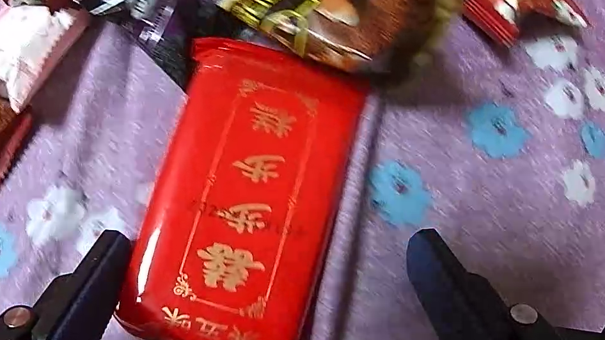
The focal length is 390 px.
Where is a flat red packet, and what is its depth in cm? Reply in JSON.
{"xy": [251, 200], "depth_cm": 11.0}
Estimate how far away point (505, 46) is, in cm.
14.1
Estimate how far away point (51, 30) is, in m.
0.136
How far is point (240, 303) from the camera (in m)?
0.098
